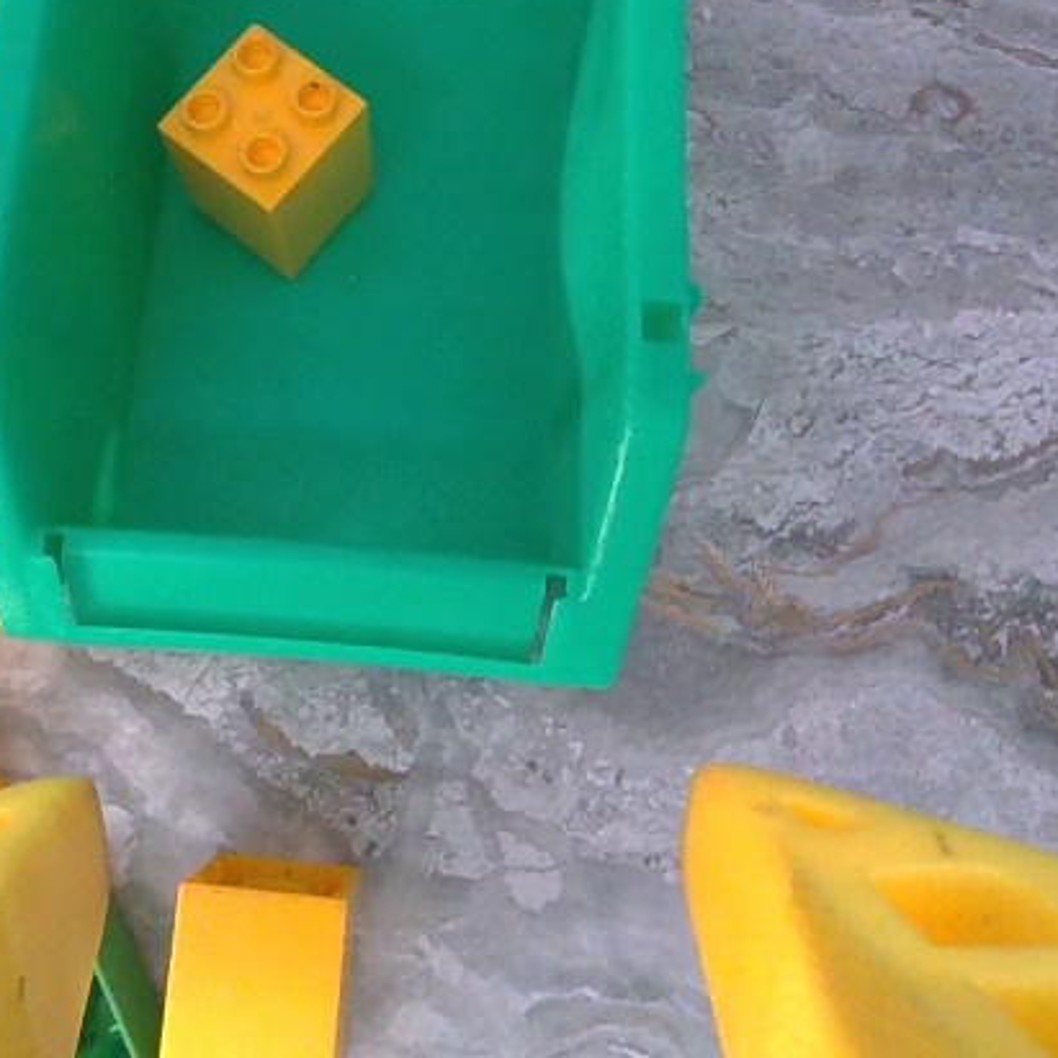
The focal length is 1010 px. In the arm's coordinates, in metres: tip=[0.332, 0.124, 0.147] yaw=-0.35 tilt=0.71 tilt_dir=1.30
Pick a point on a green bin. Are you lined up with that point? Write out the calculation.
Green bin: pixel (305, 595)
Spot straight below the gripper: (434, 762)
Offset right in the image ~ -0.022 m
Offset up in the image ~ 0.032 m
Image right, in the arm's axes = (cos(yaw), sin(yaw)) = (cos(-0.35), sin(-0.35)) = (0.939, -0.343)
Image up, in the arm's axes = (-sin(yaw), cos(yaw)) = (0.343, 0.939)
Move = offset right * image right + offset up * image up = -0.022 * (0.939, -0.343) + 0.032 * (0.343, 0.939) = (-0.010, 0.038) m
New position = tip + move = (0.332, 0.124) + (-0.010, 0.038) = (0.322, 0.162) m
Length of the move = sqrt((-0.010)**2 + 0.038**2) = 0.039 m
Lined up (within 0.02 m)? 0.039 >= 0.02, so no
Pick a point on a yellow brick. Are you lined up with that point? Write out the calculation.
Yellow brick: pixel (258, 956)
Spot straight below the gripper: (434, 762)
Offset right in the image ~ -0.033 m
Offset up in the image ~ -0.032 m
Image right, in the arm's axes = (cos(yaw), sin(yaw)) = (cos(-0.35), sin(-0.35)) = (0.939, -0.343)
Image up, in the arm's axes = (-sin(yaw), cos(yaw)) = (0.343, 0.939)
Move = offset right * image right + offset up * image up = -0.033 * (0.939, -0.343) + (-0.032) * (0.343, 0.939) = (-0.042, -0.019) m
New position = tip + move = (0.332, 0.124) + (-0.042, -0.019) = (0.290, 0.105) m
Length of the move = sqrt((-0.042)**2 + (-0.019)**2) = 0.046 m
Lined up (within 0.02 m)? 0.046 >= 0.02, so no
